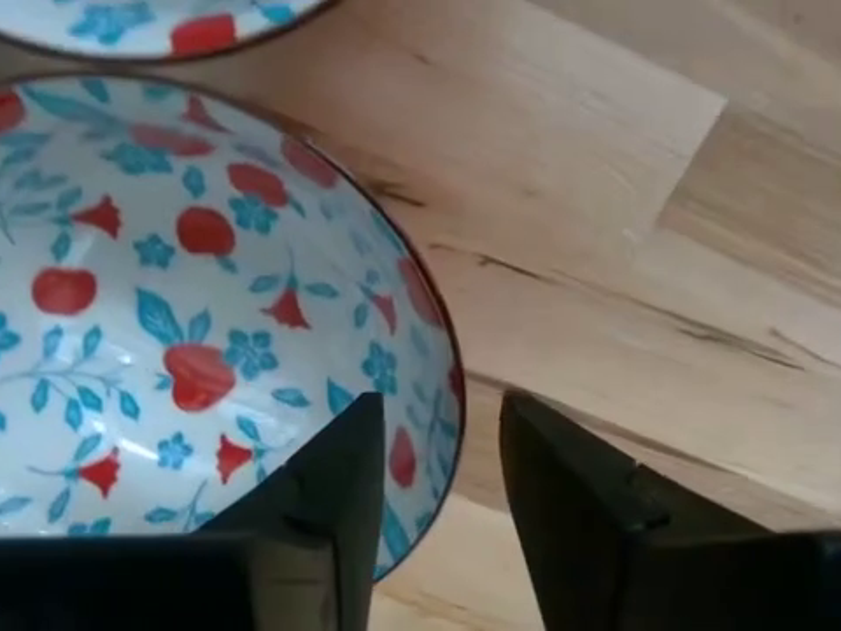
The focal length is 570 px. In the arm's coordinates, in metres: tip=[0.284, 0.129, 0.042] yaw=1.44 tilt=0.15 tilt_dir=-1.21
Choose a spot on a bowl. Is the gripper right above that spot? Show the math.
Bowl: pixel (135, 288)
Spot straight below the gripper: (446, 413)
Gap right in the image ~ -0.077 m
Gap up in the image ~ 0.011 m
Image right, in the arm's axes = (cos(yaw), sin(yaw)) = (cos(1.44), sin(1.44)) = (0.130, 0.991)
Image up, in the arm's axes = (-sin(yaw), cos(yaw)) = (-0.991, 0.130)
Move = gap right * image right + gap up * image up = -0.077 * (0.130, 0.991) + 0.011 * (-0.991, 0.130) = (-0.021, -0.075) m
New position = tip + move = (0.284, 0.129) + (-0.021, -0.075) = (0.263, 0.054) m
Distance to move = sqrt((-0.021)**2 + (-0.075)**2) = 0.078 m
Lined up (within 0.02 m)? 0.078 >= 0.02, so no
